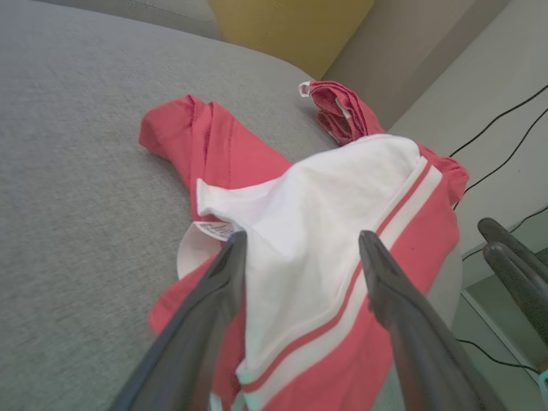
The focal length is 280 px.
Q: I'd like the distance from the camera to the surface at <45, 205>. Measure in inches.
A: Around 5.4 inches.
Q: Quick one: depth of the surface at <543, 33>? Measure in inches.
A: About 25.0 inches from the camera.
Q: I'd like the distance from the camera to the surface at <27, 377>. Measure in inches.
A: That's 3.9 inches.
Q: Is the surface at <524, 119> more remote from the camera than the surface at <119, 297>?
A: yes
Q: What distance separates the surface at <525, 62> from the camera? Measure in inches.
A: It's about 26.5 inches away.
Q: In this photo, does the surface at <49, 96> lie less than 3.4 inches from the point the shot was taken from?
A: no
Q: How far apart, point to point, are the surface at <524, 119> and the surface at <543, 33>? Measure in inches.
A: Estimated: 8.4 inches.
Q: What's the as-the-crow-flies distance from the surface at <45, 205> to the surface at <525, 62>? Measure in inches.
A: Best guess: 40.0 inches.
